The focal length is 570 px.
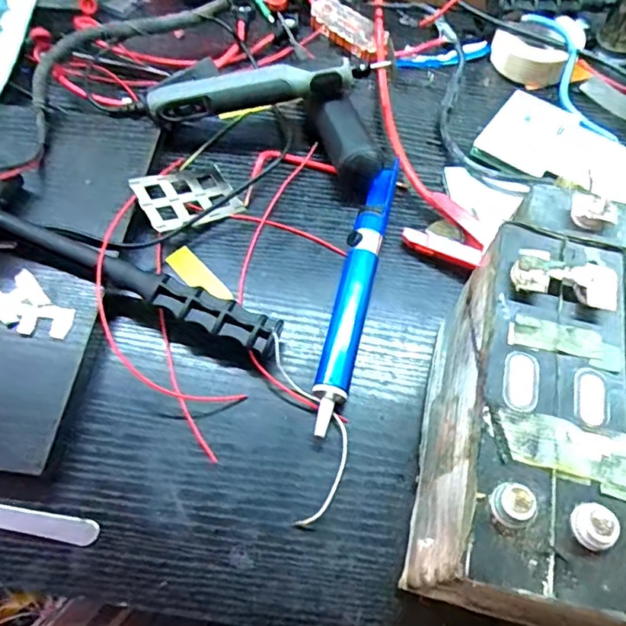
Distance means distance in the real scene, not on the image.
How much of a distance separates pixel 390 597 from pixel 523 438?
11.7 cm

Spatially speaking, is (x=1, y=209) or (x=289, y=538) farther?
(x=1, y=209)

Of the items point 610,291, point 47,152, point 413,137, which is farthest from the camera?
point 413,137

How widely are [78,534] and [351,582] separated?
135 millimetres

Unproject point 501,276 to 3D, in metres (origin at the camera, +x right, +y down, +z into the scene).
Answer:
(0.080, -0.016, 0.241)

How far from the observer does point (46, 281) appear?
330 millimetres

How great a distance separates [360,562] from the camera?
0.907ft

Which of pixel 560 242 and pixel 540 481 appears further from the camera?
pixel 560 242

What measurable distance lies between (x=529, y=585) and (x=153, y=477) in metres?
0.187

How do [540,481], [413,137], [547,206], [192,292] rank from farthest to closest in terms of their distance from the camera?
[413,137], [192,292], [547,206], [540,481]

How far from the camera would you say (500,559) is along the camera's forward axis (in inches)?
7.33

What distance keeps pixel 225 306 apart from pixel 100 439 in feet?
0.319

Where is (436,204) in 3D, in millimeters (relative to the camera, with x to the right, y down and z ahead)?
(80, -71, 368)

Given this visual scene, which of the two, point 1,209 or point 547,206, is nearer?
point 547,206

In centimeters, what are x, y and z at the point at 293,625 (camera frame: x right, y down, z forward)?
(-0.9, 14.5, 26.2)

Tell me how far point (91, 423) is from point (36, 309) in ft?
0.236

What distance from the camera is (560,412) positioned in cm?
21.3

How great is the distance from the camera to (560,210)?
0.258m

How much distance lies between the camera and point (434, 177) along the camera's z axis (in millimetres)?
389

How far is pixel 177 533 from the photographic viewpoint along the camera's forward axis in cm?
27.8

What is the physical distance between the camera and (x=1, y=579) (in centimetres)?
26.9

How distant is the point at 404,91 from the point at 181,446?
309 mm

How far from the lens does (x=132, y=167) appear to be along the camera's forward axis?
0.368 meters
